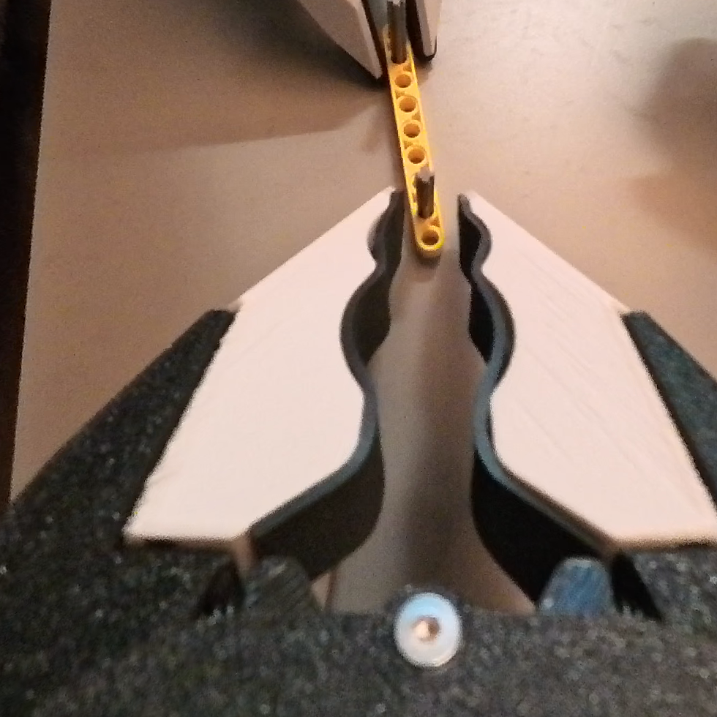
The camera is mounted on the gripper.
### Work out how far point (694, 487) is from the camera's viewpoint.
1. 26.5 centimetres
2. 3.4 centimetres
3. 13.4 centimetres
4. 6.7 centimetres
4

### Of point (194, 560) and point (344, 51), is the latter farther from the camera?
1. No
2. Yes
2

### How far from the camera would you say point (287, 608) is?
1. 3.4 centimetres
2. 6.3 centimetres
2

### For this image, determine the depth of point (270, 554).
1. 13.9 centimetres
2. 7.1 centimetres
2

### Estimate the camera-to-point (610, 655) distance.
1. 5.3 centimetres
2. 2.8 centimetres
1

